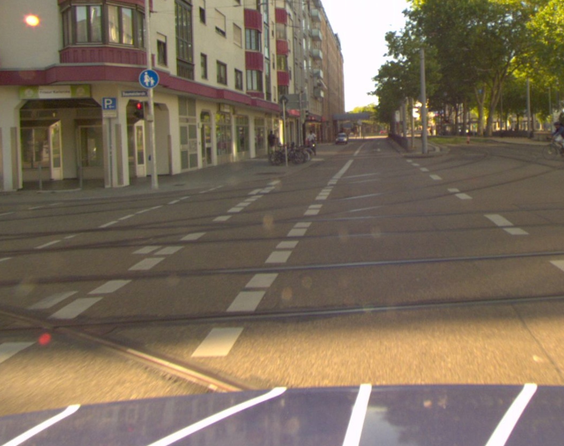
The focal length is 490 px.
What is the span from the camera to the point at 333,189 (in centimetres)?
1413

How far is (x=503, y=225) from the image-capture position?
24.3 ft

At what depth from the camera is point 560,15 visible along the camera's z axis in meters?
29.5

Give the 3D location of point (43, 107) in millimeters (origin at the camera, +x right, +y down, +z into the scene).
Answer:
(-8504, -4348, 19195)

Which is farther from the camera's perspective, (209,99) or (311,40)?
(311,40)

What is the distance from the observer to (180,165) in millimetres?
21782

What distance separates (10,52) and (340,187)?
11.4 meters

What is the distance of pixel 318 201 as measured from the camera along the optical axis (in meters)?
11.9

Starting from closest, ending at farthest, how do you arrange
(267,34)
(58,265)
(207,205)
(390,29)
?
(58,265) → (207,205) → (390,29) → (267,34)

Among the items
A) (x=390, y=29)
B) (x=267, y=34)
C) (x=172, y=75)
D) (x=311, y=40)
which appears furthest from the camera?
(x=311, y=40)

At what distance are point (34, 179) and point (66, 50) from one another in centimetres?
702

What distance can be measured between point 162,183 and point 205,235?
33.9ft

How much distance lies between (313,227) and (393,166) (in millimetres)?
11584

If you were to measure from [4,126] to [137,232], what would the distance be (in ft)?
33.8

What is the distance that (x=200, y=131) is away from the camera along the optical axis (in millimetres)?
23871

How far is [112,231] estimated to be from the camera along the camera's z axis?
9.90 m

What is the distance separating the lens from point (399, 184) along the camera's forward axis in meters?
13.4

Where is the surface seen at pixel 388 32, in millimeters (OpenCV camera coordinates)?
(8126, -14360, 34479)

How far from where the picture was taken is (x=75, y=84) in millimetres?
15929

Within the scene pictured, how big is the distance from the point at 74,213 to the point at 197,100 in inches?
491

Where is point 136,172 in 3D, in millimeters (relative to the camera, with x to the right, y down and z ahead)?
(-5613, -2144, 20846)

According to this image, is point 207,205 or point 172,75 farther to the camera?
point 172,75

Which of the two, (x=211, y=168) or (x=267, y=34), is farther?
(x=267, y=34)
